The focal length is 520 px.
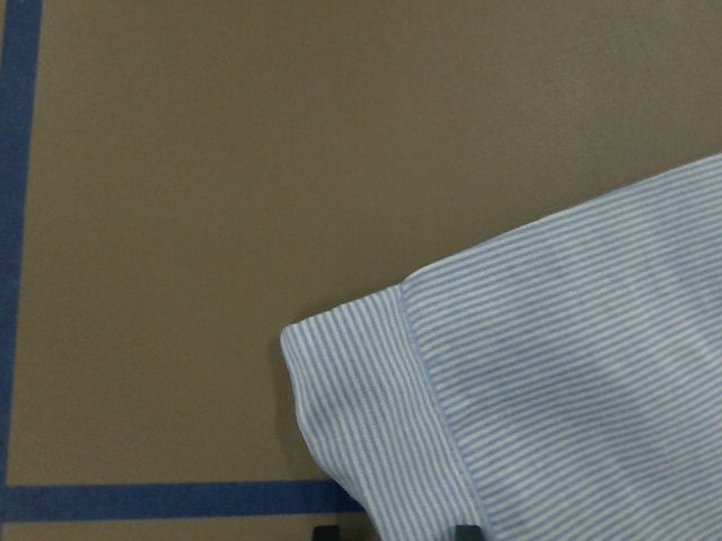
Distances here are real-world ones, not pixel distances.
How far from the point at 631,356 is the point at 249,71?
0.154 meters

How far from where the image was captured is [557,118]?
0.608ft

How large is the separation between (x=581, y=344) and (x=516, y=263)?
0.108 ft

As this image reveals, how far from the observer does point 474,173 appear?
0.179m

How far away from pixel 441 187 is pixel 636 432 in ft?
0.328

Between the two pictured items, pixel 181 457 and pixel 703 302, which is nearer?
pixel 181 457

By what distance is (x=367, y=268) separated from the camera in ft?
0.558

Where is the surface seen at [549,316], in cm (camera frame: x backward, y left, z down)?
(-16.9, -6.1, 1.4)

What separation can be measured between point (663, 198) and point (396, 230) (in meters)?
0.099

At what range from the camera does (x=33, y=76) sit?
0.516 feet

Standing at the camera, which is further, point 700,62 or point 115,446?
point 700,62

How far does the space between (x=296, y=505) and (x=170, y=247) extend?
88mm

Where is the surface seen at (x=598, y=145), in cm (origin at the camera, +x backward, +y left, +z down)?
(-18.7, -8.5, -4.6)

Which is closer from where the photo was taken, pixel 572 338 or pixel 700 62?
pixel 572 338

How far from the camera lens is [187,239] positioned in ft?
0.529

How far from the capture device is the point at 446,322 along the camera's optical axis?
0.545ft

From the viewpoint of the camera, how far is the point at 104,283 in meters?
0.156

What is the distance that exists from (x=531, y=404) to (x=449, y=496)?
0.038 metres

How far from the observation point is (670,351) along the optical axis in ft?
0.574

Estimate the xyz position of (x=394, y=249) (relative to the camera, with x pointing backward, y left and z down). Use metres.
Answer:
(-0.172, -0.011, -0.008)

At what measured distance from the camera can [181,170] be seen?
0.162m
